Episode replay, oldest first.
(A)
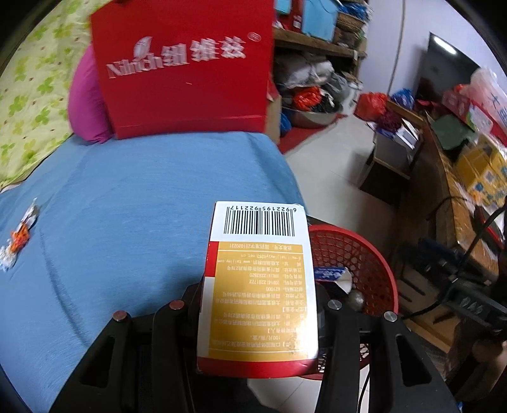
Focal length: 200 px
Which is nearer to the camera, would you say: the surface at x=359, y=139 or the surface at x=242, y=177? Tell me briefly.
Should be the surface at x=242, y=177.
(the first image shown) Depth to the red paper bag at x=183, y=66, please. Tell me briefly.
Looks like 22.4 centimeters.
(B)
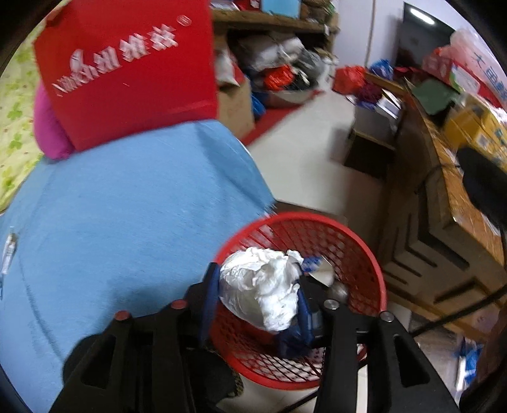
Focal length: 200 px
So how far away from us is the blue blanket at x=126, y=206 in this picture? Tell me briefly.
It's roughly 21.5 centimeters from the lens.
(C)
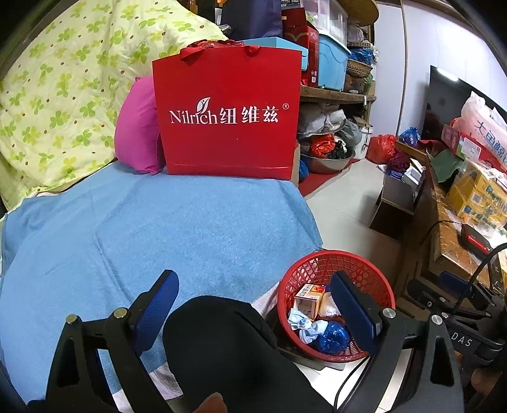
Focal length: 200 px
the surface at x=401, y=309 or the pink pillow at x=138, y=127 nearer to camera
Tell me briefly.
Pretty sure it's the surface at x=401, y=309.
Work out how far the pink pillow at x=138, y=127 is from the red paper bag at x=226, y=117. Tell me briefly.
Around 30.9 centimeters.
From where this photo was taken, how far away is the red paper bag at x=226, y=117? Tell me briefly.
Depth: 37.1 centimeters.
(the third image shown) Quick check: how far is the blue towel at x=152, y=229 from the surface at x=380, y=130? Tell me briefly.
Just about 242.2 centimeters.
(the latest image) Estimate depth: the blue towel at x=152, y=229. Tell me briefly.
34.8 centimeters or so.
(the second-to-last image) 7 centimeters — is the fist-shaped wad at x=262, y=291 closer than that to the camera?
nope
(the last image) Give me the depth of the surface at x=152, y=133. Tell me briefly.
About 48.3 centimeters from the camera.
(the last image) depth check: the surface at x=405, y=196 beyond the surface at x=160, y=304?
yep
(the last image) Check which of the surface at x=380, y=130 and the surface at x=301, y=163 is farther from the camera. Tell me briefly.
That's the surface at x=380, y=130.
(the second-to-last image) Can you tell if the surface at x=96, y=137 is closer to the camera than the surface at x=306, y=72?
yep
